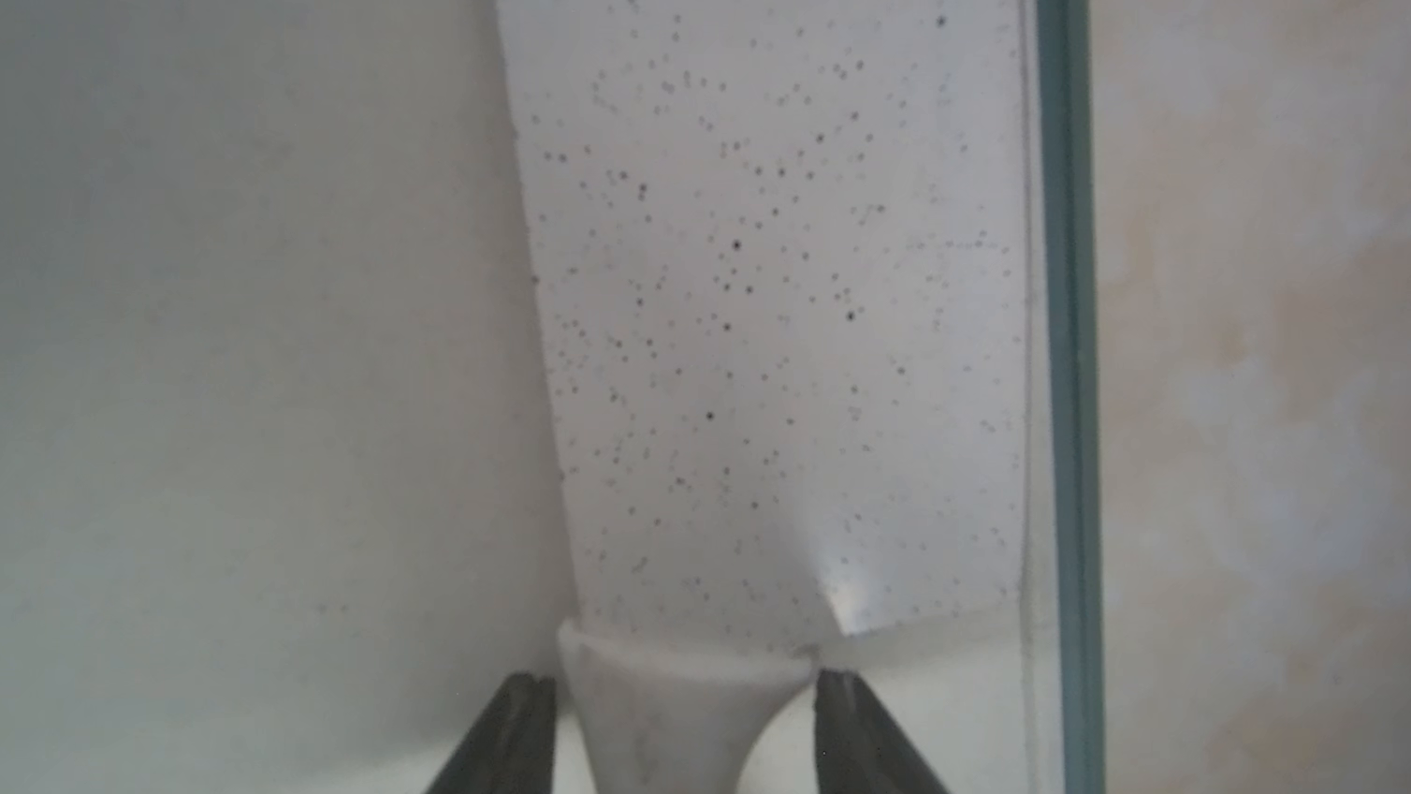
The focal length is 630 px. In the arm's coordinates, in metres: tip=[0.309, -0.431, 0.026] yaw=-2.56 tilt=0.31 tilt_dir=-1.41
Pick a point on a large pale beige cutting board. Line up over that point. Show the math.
Large pale beige cutting board: at (136, 228)
Going straight down, the gripper lands at: (650, 666)
Gap right in the picture ≈ -0.064 m
Gap up in the picture ≈ 0.063 m
Picture right, in the arm's axes = (cos(yaw), sin(yaw)) = (cos(-2.56), sin(-2.56)) = (-0.836, -0.549)
Picture up, in the arm's axes = (-sin(yaw), cos(yaw)) = (0.549, -0.836)
Move = gap right * picture right + gap up * picture up = -0.064 * (-0.836, -0.549) + 0.063 * (0.549, -0.836) = (0.088, -0.018) m
Target = tip + move = (0.309, -0.431) + (0.088, -0.018) = (0.397, -0.449) m
Distance to move = sqrt(0.088^2 + (-0.018)^2) = 0.090 m
Lined up before moving (within 0.02 m)? 0.090 >= 0.02, so no
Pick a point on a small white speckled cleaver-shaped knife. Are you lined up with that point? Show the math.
Small white speckled cleaver-shaped knife: at (767, 228)
Going straight down, the gripper lands at: (650, 666)
Gap right in the picture ≈ 0.017 m
Gap up in the picture ≈ 0.062 m
Picture right, in the arm's axes = (cos(yaw), sin(yaw)) = (cos(-2.56), sin(-2.56)) = (-0.836, -0.549)
Picture up, in the arm's axes = (-sin(yaw), cos(yaw)) = (0.549, -0.836)
Move = gap right * picture right + gap up * picture up = 0.017 * (-0.836, -0.549) + 0.062 * (0.549, -0.836) = (0.020, -0.061) m
Target = tip + move = (0.309, -0.431) + (0.020, -0.061) = (0.329, -0.492) m
Distance to move = sqrt(0.020^2 + (-0.061)^2) = 0.064 m
Lined up (within 0.02 m)? 0.064 >= 0.02, so no
